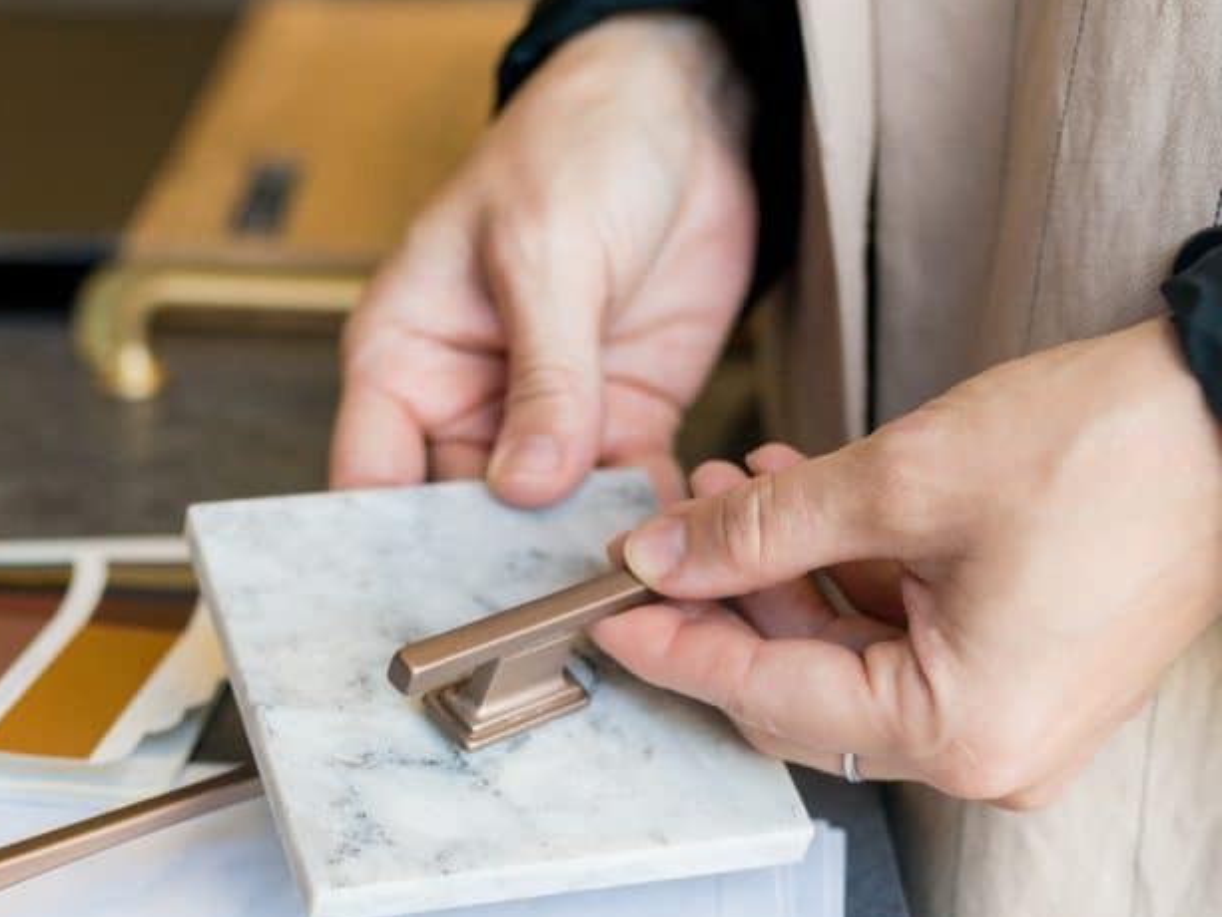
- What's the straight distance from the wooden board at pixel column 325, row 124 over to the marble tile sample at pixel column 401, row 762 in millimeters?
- approximately 479 millimeters
